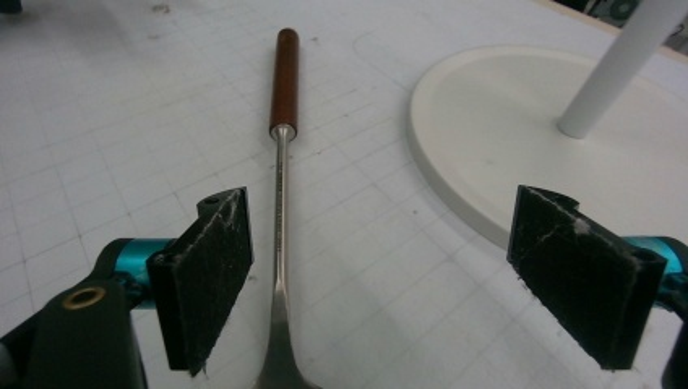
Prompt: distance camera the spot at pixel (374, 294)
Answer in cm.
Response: 16.2 centimeters.

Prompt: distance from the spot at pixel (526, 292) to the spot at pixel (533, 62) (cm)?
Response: 19.6 centimeters.

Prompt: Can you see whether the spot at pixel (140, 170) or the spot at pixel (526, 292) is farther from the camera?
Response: The spot at pixel (140, 170).

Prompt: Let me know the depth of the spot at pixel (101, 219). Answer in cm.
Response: 18.1 centimeters.

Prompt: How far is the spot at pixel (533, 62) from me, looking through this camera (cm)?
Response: 27.5 centimeters.

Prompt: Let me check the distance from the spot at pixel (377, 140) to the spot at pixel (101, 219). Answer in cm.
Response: 16.1 centimeters.

